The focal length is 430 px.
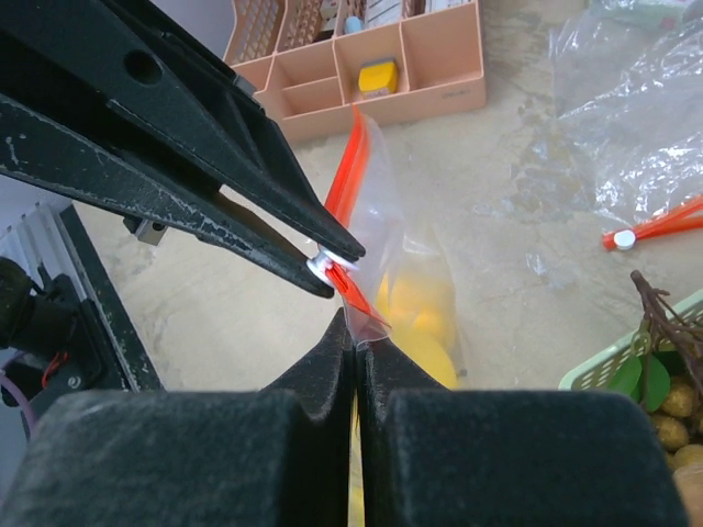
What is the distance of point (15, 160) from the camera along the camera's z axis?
4.46 inches

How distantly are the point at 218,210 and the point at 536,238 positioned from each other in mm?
345

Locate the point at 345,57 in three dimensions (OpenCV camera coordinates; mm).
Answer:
(-16, -253, 513)

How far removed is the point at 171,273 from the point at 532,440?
1.871ft

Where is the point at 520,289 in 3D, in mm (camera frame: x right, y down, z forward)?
(145, 18, 386)

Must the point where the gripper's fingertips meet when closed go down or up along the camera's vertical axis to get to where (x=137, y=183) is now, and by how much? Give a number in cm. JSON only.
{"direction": "up", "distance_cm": 4.0}

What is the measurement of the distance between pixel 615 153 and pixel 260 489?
0.476 meters

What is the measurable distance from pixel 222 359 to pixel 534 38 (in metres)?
0.522

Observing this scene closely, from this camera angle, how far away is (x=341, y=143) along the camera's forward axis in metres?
0.546

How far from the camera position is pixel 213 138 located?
121 millimetres

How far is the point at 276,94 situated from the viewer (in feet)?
1.707

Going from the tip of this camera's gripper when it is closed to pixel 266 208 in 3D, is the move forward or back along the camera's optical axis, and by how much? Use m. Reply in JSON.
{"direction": "back", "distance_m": 0.021}

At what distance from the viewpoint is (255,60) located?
1.746 ft

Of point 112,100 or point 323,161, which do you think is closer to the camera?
point 112,100

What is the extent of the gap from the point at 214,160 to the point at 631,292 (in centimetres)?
35.5

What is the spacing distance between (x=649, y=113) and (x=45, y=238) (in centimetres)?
82.0

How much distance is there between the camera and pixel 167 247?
0.570 m

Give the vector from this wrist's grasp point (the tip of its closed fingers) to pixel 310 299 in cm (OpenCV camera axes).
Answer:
(-5.0, 1.6, 30.8)

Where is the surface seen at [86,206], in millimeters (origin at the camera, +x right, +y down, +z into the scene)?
(-434, -99, 679)

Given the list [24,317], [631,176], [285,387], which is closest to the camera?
[285,387]

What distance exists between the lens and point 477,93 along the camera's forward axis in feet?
1.566

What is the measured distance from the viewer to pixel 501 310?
0.383 m

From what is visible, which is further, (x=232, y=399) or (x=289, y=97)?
(x=289, y=97)

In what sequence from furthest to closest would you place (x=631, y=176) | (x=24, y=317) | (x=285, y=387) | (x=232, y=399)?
(x=24, y=317) > (x=631, y=176) > (x=285, y=387) > (x=232, y=399)

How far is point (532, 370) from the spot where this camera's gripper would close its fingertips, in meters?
0.257

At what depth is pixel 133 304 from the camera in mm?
544

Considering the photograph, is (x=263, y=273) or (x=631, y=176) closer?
(x=631, y=176)
